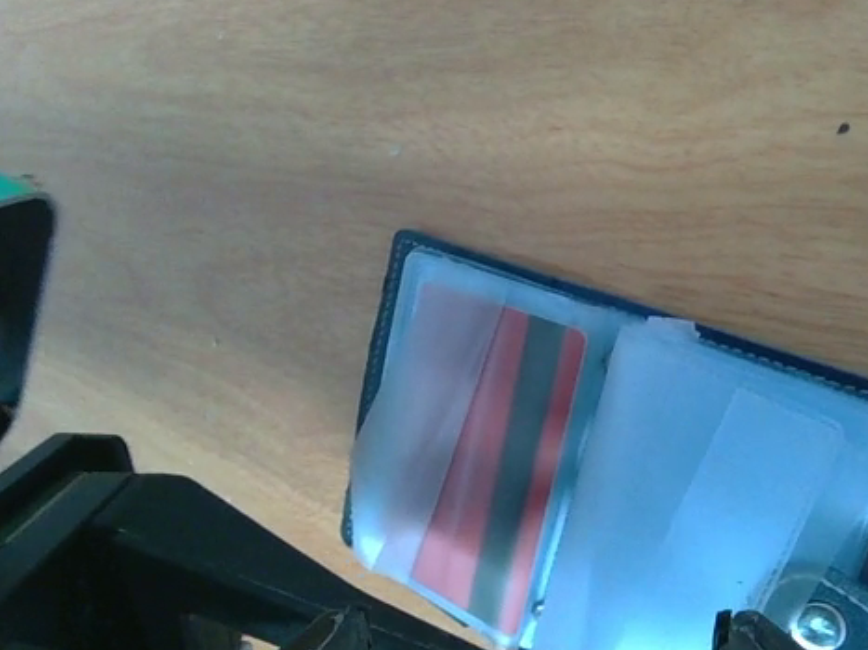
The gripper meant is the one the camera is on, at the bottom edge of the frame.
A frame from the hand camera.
Closer to the TCP: the wallet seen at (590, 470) or the reddish credit card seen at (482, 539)?
(1) the reddish credit card
(2) the wallet
=> (2) the wallet
